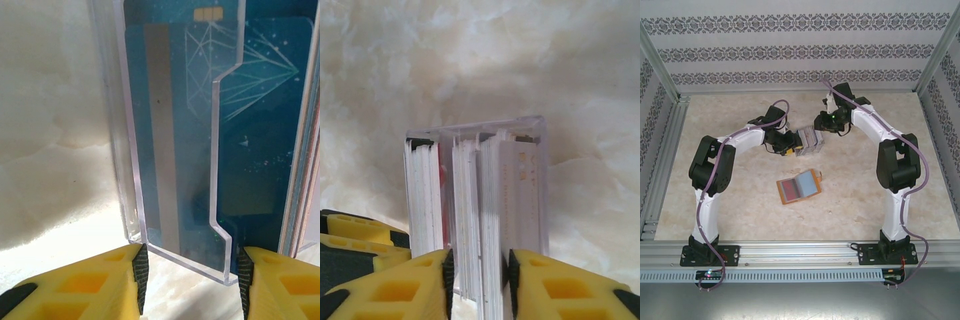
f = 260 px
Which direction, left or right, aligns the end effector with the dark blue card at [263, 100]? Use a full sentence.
The lateral correction needed for the dark blue card at [263, 100] is to the right.
